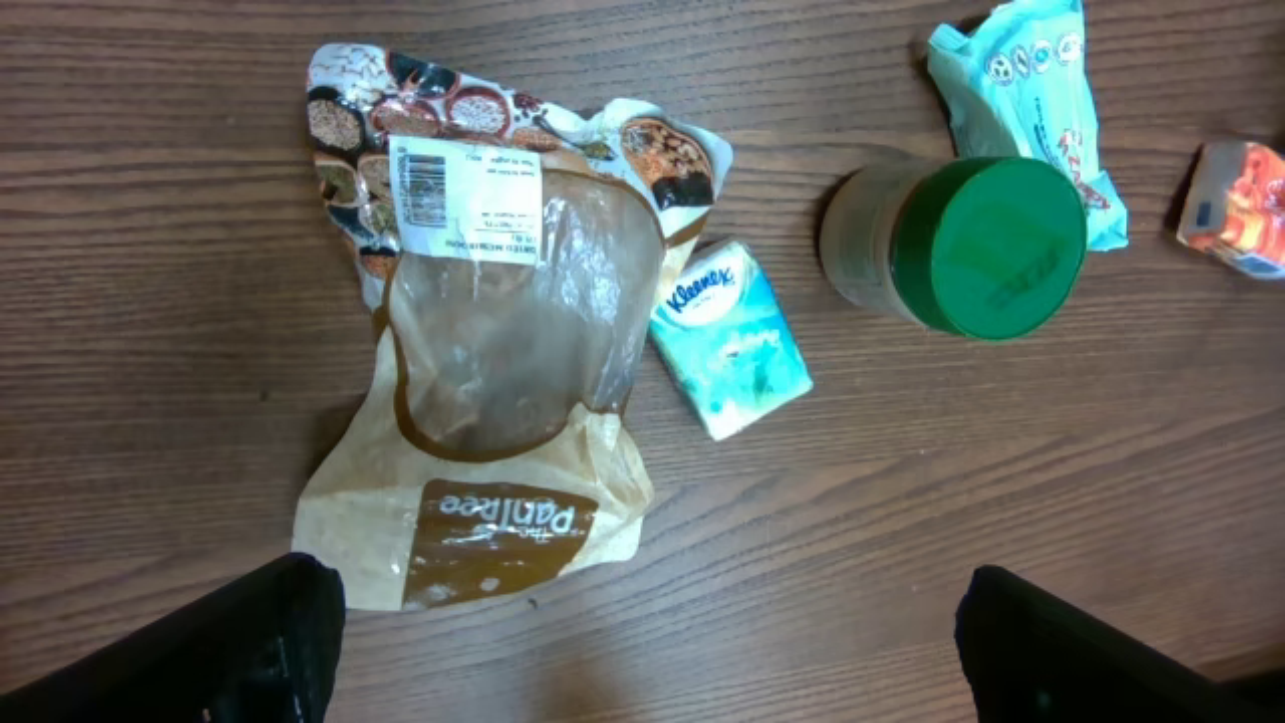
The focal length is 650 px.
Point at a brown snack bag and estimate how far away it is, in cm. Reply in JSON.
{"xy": [519, 209], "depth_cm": 22.0}
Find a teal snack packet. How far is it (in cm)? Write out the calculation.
Pixel: (1006, 69)
Edges: (958, 148), (1095, 118)
Size in the image = √((1095 − 958)² + (148 − 118)²) = 140 px
Physical size ≈ 6.1 cm
Distance = focal length × physical size ÷ size in the image = 650 × 6.1 ÷ 140 = 28.3 cm
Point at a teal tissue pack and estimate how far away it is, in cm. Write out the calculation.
Pixel: (719, 330)
Edges: (686, 269), (768, 410)
Size in the image = √((768 − 686)² + (410 − 269)²) = 163 px
Physical size ≈ 7.1 cm
Distance = focal length × physical size ÷ size in the image = 650 × 7.1 ÷ 163 = 28.3 cm
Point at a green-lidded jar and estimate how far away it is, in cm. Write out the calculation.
Pixel: (952, 237)
Edges: (953, 163), (953, 332)
Size in the image = 332 − 163 = 169 px
Physical size ≈ 6.1 cm
Distance = focal length × physical size ÷ size in the image = 650 × 6.1 ÷ 169 = 23.5 cm
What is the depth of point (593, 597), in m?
0.325
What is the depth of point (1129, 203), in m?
0.339
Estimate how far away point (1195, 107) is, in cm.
33.4
